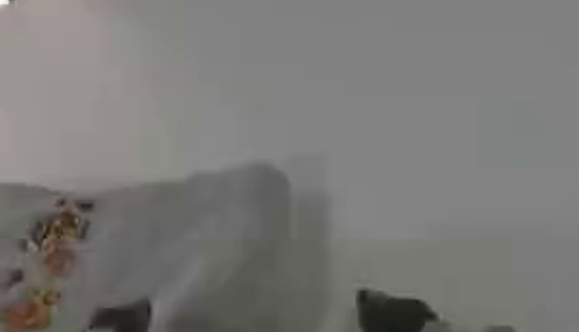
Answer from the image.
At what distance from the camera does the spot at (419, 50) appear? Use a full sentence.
Measured from the camera, the spot at (419, 50) is 31.2 cm away.
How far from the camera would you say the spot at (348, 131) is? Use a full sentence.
Relative to the camera, the spot at (348, 131) sits at a depth of 29.7 cm.
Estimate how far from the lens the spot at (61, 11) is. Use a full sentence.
The range from the camera to the spot at (61, 11) is 49.7 cm.
